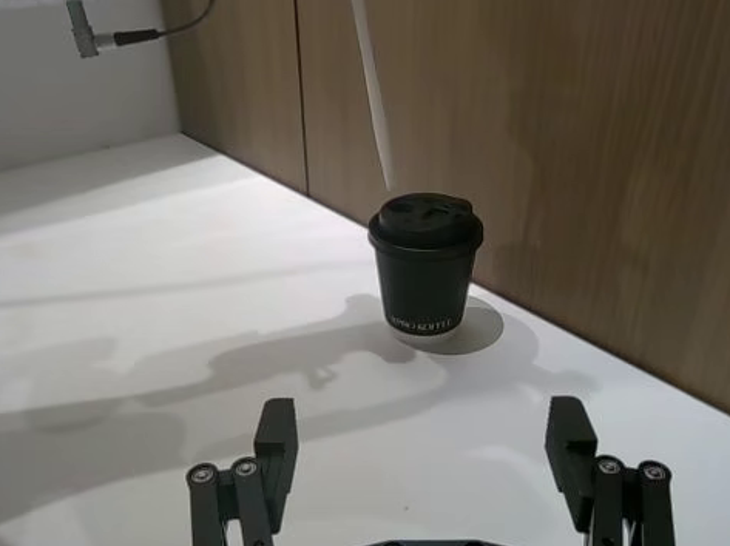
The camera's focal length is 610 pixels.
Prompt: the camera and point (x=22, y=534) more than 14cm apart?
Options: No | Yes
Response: Yes

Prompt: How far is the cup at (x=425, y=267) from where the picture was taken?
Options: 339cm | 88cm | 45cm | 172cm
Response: 45cm

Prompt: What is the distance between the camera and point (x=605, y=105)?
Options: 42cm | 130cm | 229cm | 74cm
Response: 42cm

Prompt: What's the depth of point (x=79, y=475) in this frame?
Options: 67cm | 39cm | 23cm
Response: 39cm

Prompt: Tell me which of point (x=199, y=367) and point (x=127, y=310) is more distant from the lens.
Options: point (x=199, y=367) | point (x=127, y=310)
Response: point (x=127, y=310)

